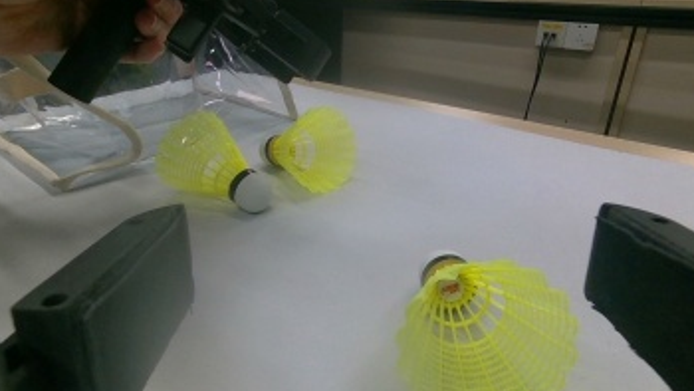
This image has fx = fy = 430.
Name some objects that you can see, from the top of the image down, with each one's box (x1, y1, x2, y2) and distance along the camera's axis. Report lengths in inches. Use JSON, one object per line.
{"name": "white power outlet", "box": [535, 20, 567, 48], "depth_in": 53.0}
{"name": "white power outlet", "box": [561, 22, 599, 52], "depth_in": 51.1}
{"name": "yellow shuttlecock", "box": [262, 107, 357, 193], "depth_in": 13.8}
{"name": "yellow shuttlecock", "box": [155, 111, 272, 212], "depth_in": 11.6}

